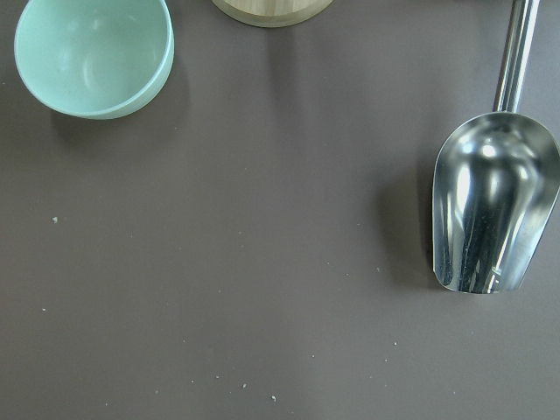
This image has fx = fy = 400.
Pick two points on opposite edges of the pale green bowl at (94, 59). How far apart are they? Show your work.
Physical span ≈ 13.1 cm
Edges: (16, 59), (172, 59)
Span in pixels = 172 − 16 = 156 px
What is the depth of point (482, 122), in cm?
31.8
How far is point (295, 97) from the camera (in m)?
0.375
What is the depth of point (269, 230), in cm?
36.3
